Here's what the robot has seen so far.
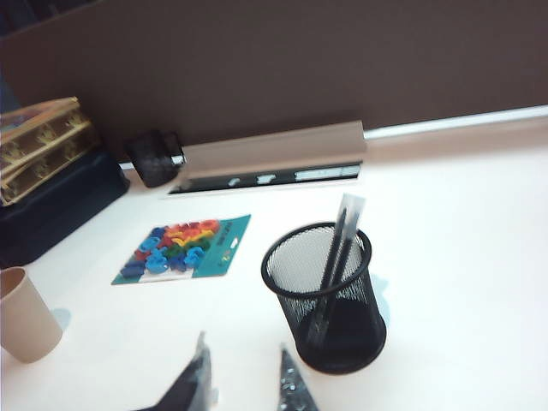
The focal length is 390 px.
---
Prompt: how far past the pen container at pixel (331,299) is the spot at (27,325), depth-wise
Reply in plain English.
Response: The camera's distance to the spot at (27,325) is greater than its distance to the pen container at pixel (331,299) by 0.15 m.

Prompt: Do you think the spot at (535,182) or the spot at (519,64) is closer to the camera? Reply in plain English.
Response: In the depth comparison of the spot at (535,182) and the spot at (519,64), the closer one is the spot at (535,182).

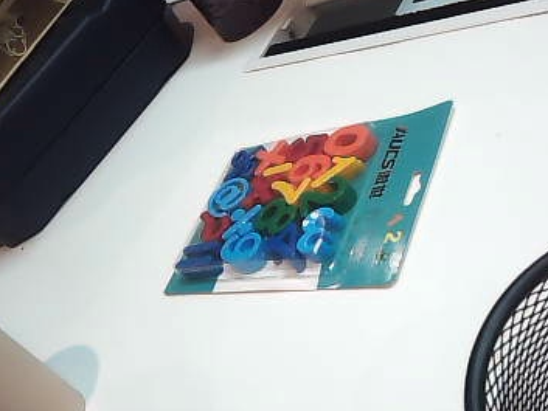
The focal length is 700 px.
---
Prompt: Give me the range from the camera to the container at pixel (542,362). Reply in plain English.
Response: The range from the camera to the container at pixel (542,362) is 0.19 m.

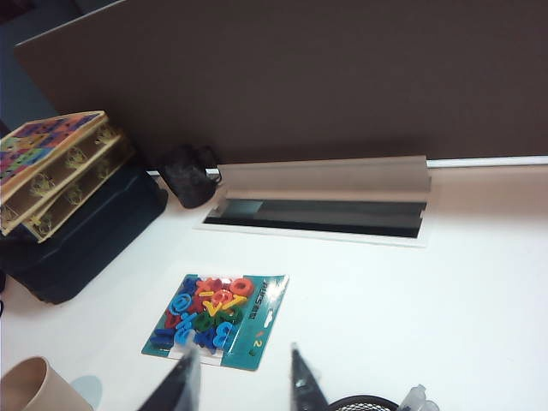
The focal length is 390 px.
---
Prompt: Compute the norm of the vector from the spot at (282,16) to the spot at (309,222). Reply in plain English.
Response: The vector from the spot at (282,16) to the spot at (309,222) has a length of 0.28 m.

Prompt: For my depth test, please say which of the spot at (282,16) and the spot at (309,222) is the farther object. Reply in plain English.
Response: Between the spot at (282,16) and the spot at (309,222), the one lying at greater depth is the spot at (309,222).

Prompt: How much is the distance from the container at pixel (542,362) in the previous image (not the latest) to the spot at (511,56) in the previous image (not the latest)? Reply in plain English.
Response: As the crow flies, the container at pixel (542,362) in the previous image (not the latest) to the spot at (511,56) in the previous image (not the latest) is 0.27 m.

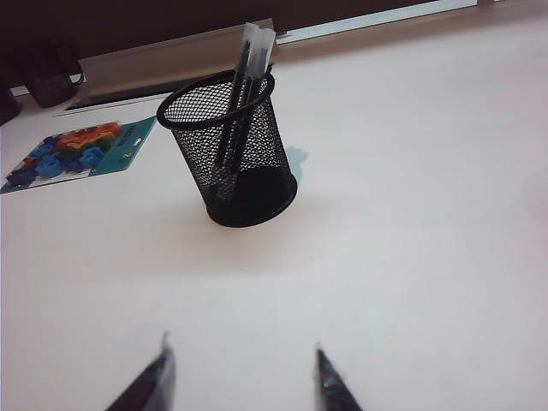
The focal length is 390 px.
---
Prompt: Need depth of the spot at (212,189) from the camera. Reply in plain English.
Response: The estimated depth of the spot at (212,189) from the camera is 0.30 m.

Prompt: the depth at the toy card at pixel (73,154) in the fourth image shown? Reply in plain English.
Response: The toy card at pixel (73,154) in the fourth image shown has a depth from the camera of 0.49 m.

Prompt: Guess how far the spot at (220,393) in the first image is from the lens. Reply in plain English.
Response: The camera is separated from the spot at (220,393) in the first image by 0.34 m.

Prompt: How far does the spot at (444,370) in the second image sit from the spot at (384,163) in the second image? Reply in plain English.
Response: In the real scene, the spot at (384,163) in the second image and the spot at (444,370) in the second image are separated by 0.15 m, point to point.

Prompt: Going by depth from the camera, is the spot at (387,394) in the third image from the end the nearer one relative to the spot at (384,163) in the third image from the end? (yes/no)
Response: Yes

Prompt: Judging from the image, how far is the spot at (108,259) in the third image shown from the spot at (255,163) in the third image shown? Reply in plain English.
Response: A straight line from the spot at (108,259) in the third image shown to the spot at (255,163) in the third image shown would be 0.31 m long.

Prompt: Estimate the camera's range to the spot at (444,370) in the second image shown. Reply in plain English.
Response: The camera sees the spot at (444,370) in the second image shown at a depth of 0.30 m.

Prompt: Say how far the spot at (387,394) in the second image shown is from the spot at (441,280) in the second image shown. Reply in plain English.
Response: The actual distance between the spot at (387,394) in the second image shown and the spot at (441,280) in the second image shown is close to 0.06 m.

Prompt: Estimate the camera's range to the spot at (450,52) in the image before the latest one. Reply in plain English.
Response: The spot at (450,52) in the image before the latest one lies at roughly 0.44 m from the camera.

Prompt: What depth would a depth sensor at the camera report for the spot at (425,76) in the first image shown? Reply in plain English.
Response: In camera coordinates, the spot at (425,76) in the first image shown has a depth of 0.60 m.

